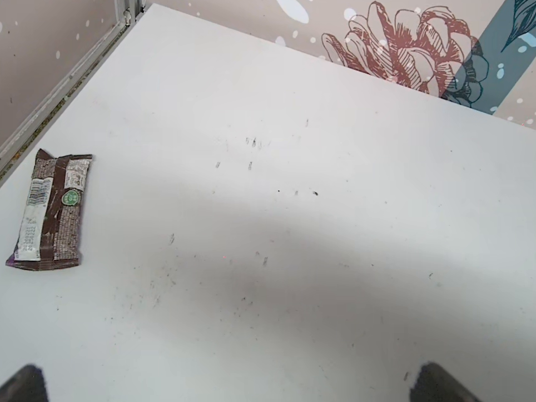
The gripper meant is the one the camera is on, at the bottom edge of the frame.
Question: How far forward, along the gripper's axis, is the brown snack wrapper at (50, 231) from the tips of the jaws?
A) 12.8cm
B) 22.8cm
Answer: B

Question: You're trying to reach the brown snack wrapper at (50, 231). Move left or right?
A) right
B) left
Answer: B

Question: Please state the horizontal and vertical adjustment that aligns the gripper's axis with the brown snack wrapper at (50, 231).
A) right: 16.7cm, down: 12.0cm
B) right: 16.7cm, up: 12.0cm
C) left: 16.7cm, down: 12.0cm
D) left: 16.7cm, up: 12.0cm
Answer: C

